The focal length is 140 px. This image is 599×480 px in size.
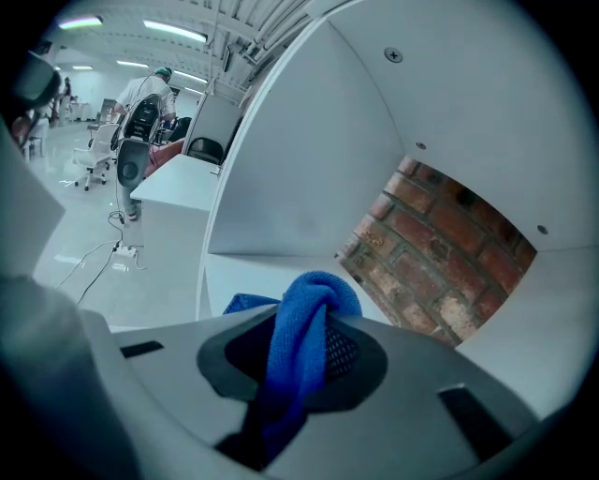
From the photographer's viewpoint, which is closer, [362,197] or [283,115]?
[283,115]

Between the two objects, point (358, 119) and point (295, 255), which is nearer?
point (358, 119)

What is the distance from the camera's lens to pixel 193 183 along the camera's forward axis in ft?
2.61

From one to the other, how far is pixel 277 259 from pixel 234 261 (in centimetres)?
5.8

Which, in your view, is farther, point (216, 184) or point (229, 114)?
point (229, 114)

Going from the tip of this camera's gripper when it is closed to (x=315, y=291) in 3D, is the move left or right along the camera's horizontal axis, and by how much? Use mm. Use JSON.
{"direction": "right", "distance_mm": 19}

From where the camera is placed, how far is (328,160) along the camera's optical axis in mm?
128

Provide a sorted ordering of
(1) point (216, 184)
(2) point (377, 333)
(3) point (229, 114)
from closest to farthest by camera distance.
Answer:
(2) point (377, 333) < (1) point (216, 184) < (3) point (229, 114)

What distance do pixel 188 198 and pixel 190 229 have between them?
16.9 centimetres

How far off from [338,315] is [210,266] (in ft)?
0.39

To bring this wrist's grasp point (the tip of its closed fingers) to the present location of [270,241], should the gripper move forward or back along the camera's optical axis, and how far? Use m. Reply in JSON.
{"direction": "forward", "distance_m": 0.056}

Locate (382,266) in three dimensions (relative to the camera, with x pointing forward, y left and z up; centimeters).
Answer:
(27.7, -18.4, -6.2)

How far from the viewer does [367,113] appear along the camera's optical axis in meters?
0.11

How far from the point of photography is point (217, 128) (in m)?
1.42

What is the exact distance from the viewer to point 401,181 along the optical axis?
25.4 cm

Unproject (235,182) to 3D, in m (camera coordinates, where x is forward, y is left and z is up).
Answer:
(0.100, 0.048, 0.043)

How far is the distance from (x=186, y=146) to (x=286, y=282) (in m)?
2.18

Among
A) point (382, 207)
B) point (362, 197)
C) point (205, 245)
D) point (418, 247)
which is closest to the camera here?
point (205, 245)

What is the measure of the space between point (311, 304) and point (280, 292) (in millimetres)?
66

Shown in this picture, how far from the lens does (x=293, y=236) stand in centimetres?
17.7

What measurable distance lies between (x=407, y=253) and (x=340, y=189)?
0.21 m

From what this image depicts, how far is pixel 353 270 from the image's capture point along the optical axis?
0.33 metres

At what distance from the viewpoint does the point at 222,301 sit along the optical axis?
3.97 inches

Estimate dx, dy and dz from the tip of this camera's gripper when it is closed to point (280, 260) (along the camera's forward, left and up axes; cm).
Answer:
(7.6, 1.6, 2.4)

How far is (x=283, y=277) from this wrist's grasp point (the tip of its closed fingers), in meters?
0.06

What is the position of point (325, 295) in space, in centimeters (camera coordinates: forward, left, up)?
(8.9, -1.8, -3.8)

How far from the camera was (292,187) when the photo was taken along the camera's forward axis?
0.424ft
